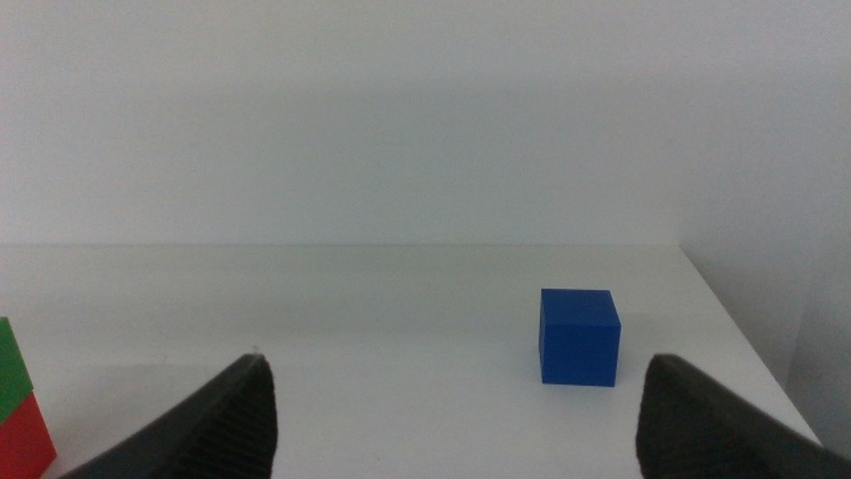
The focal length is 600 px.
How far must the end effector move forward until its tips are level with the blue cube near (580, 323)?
10.5 in
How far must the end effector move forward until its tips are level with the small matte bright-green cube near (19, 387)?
7.5 in
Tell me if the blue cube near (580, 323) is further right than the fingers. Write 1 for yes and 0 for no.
1
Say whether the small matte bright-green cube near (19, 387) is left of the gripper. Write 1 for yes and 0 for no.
1
